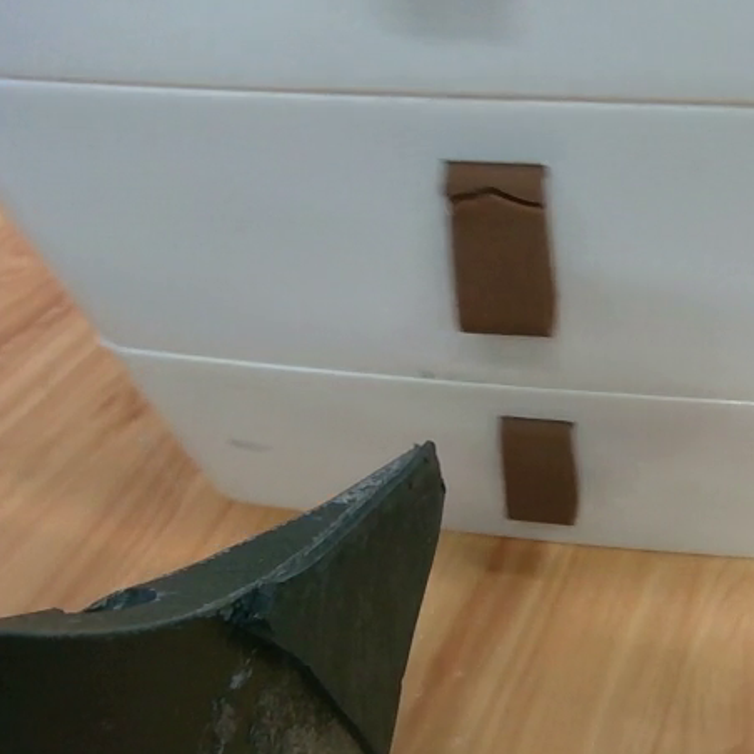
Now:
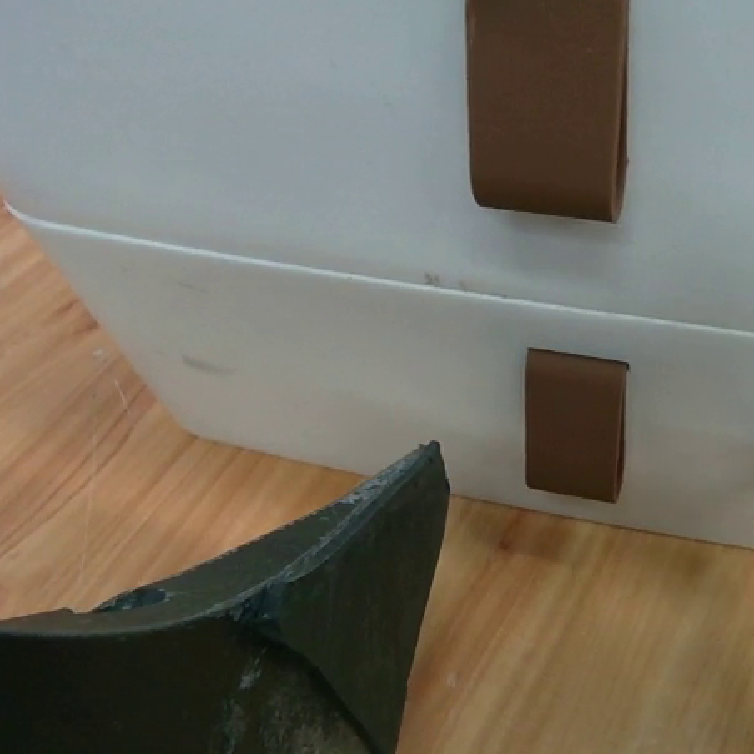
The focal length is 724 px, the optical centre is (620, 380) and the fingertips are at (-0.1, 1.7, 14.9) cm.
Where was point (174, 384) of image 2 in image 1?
[218, 461]
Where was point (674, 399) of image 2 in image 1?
[612, 445]
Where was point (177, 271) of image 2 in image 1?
[227, 377]
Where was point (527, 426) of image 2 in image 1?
[504, 471]
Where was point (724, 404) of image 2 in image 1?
[649, 446]
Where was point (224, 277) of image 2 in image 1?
[268, 381]
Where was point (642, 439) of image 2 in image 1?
[591, 476]
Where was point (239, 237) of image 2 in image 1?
[281, 353]
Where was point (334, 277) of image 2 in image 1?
[352, 376]
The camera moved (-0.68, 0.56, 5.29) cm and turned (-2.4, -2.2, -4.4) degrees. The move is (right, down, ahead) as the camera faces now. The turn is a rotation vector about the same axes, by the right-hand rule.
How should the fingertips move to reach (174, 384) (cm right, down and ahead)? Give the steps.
Same point in image 1: (218, 461)
Lens distortion: small
Without the rotation = (218, 461) rotated by (2.4, 2.2, 4.4) degrees = (251, 400)
Disparity in x = 251 − 174 = 77 px
Pixels from centre = 251 − 620 = -369 px
Depth = (focal length × move right − pixels from centre × move ahead) / disparity = (724 × (-0.68) − (-369) × 5.29) / 77 = (-492.32 − (-1952.01)) / 77 = 1459.69 / 77 = 19.0 cm
Right of the camera ≈ -11.9 cm
Down from the camera ≈ 0.1 cm
From the fingertips = (right, down, depth) − fingertips = (-11.9, 0.1, 19.0) − (-0.1, 1.7, 14.9) = (-11.8, -1.6, 4.1) cm
Between the fingers? no
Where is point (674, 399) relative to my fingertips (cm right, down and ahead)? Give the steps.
Same point in image 1: (612, 445)
Lens distortion: small
Without the rotation = (612, 445) rotated by (2.4, 2.2, 4.4) degrees = (636, 415)
Disparity in x = 636 − 674 = -38 px
Pixels from centre = 636 − 620 = 16 px
Depth = (focal length × move right − pixels from centre × move ahead) / disparity = (724 × (-0.68) − 16 × 5.29) / (-38) = (-492.32 − 84.64) / (-38) = -576.96 / (-38) = 15.2 cm
Right of the camera = (x − centre x) × depth / focal length = (674 − 620) × 15.2 / 724 = 1.1 cm
Down from the camera = (y − centre y) × depth / focal length = (399 − 380) × 15.2 / 724 = 0.4 cm
From the fingertips = (right, down, depth) − fingertips = (1.1, 0.4, 15.2) − (-0.1, 1.7, 14.9) = (1.2, -1.3, 0.3) cm
Between the fingers? maybe
